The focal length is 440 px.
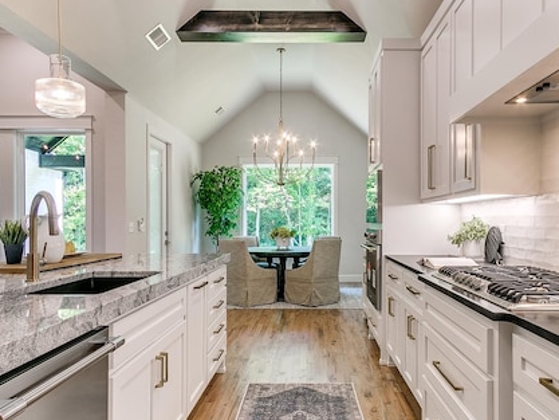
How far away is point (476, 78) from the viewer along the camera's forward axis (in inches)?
78.1

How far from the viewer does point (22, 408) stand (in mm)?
910

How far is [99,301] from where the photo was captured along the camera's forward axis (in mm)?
1369

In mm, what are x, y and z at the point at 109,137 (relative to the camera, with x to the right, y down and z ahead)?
(-1670, -706, 4308)

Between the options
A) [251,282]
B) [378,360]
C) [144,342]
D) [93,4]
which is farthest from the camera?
[251,282]

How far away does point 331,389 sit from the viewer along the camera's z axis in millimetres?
3093

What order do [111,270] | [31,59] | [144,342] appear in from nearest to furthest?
[144,342] → [111,270] → [31,59]

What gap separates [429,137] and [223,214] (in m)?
4.58

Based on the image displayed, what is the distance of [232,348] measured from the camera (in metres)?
4.11

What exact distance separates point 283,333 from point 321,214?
12.6ft

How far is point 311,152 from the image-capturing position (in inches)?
317

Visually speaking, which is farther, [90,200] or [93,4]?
[90,200]

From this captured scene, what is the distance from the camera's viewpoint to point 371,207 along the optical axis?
14.2 feet

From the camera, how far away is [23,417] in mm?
993

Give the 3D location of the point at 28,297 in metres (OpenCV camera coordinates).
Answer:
(-0.86, 0.30, 1.49)

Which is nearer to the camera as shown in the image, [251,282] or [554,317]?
[554,317]

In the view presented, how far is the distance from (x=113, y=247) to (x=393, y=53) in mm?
3113

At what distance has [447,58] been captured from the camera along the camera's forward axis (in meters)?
2.85

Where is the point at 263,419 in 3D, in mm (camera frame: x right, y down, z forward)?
(-98, 1262, 2632)

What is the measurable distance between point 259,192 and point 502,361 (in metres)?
7.03

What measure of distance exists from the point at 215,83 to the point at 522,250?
15.4 feet

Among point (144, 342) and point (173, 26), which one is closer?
point (144, 342)

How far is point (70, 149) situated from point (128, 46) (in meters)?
1.60
